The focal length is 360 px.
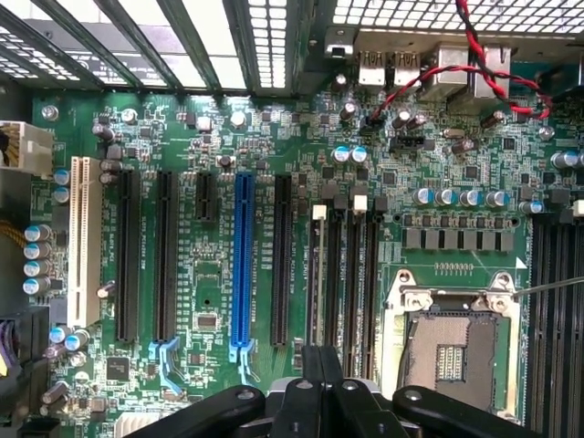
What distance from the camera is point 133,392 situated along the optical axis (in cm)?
19.5

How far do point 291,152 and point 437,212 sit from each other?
87 mm

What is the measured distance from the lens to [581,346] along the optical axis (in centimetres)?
19.9

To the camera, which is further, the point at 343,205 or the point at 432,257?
the point at 432,257

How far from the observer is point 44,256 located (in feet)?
0.623

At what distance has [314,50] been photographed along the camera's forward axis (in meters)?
0.179

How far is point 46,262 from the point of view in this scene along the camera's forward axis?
7.50 inches

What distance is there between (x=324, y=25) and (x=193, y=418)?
158 millimetres

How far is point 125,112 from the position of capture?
19.1 cm

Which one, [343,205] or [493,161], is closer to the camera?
[343,205]

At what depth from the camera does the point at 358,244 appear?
19.5 cm

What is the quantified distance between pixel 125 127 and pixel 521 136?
0.716 ft

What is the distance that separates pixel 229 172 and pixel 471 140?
0.442ft

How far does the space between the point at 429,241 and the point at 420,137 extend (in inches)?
2.17

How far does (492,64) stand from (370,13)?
0.214 ft

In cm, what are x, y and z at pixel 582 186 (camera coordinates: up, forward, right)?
(2.1, 20.0, 16.4)

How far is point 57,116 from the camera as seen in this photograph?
191 mm

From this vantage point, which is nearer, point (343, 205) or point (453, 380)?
point (343, 205)

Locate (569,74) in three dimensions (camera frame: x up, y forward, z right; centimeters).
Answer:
(7.5, 17.9, 14.0)

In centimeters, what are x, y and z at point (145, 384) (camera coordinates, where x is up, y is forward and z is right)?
(-8.8, 19.5, -8.0)

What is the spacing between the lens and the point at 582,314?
7.73 inches
